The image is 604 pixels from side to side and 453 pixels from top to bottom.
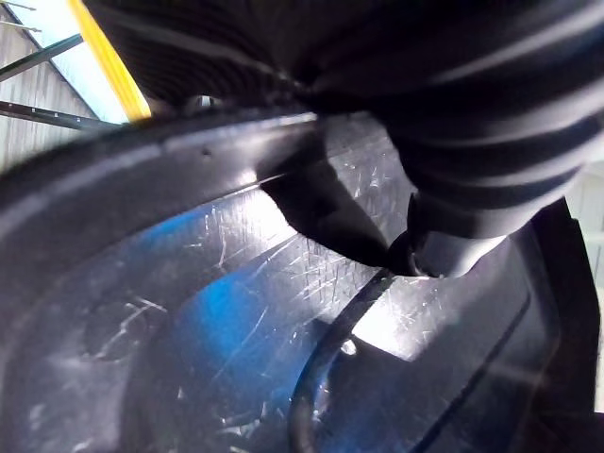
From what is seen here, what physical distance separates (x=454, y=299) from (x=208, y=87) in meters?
0.14

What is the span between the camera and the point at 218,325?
0.09 metres

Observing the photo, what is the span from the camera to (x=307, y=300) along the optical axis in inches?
3.81

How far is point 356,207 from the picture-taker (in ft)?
0.33

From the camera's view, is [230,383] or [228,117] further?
[230,383]

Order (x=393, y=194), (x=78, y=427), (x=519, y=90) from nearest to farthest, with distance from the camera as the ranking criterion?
(x=519, y=90) < (x=78, y=427) < (x=393, y=194)

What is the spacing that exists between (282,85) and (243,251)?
4.7cm

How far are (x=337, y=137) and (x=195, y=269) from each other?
55 mm

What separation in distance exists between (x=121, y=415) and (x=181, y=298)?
0.100 feet

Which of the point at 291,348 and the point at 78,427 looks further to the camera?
the point at 291,348

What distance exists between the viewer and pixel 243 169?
0.207 feet

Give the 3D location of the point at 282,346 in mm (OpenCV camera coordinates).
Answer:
(-9, 36, 91)

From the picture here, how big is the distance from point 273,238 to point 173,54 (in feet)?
0.17

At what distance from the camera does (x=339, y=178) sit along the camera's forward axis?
0.10 meters

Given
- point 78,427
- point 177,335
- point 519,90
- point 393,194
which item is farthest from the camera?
point 393,194

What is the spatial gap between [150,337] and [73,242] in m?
0.03

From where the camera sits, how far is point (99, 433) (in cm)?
6.5

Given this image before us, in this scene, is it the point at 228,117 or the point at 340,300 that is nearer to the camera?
the point at 228,117

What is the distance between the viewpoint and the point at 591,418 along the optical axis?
189 millimetres

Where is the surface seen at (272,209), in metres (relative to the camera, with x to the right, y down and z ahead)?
(-0.011, -0.008, 0.087)

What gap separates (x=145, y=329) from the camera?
7.7 centimetres

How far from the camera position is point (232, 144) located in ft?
0.18

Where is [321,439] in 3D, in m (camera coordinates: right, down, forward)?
(0.004, 0.070, 0.098)
